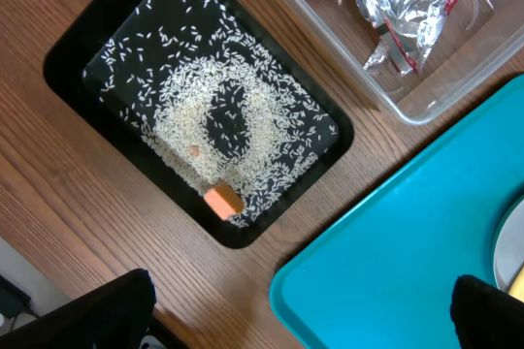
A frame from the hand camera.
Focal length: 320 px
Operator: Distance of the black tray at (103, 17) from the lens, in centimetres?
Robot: 30.7
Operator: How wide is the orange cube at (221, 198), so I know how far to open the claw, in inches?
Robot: 1.4
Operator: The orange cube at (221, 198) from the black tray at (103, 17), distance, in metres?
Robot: 0.212
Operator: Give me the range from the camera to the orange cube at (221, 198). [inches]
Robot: 12.7
